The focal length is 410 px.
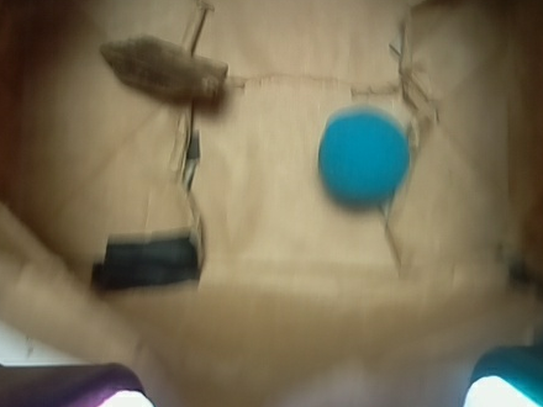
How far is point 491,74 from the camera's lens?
20.1 cm

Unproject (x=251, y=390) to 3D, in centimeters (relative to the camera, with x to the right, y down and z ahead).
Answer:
(-1.1, 9.6, 20.2)

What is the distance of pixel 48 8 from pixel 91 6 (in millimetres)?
24

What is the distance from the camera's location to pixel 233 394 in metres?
0.203

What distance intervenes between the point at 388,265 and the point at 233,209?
0.084 metres

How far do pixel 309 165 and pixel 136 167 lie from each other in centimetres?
8.8

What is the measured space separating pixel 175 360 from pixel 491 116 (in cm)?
20.3

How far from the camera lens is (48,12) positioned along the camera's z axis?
21.9 centimetres

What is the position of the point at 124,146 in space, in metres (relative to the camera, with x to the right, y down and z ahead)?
(-0.075, -0.029, 0.213)

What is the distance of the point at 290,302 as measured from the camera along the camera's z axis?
0.206 meters

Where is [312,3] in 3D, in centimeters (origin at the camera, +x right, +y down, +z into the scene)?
(2.1, -10.2, 21.3)

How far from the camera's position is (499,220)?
199 millimetres

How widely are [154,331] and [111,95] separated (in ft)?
0.404

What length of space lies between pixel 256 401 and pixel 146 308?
7.4 cm

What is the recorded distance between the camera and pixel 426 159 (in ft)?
0.670

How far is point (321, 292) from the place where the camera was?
0.675 ft

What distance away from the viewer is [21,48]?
0.218m

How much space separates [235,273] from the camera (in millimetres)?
208
